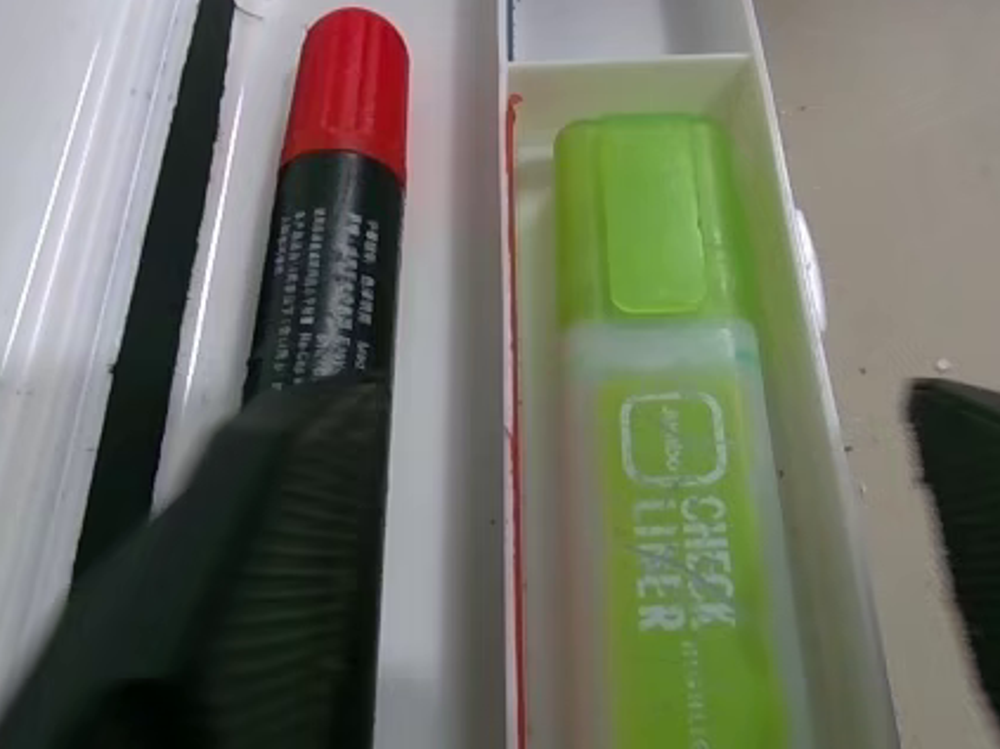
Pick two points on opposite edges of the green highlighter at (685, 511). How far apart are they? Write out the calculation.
Real span: about 2.5 cm
Edge pixels: (566, 518), (778, 506)
Span in pixels = sqrt((778 - 566)^2 + (518 - 506)^2) = 212 px
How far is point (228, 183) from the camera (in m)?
0.15
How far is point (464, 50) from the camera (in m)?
0.16
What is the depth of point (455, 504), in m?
0.12
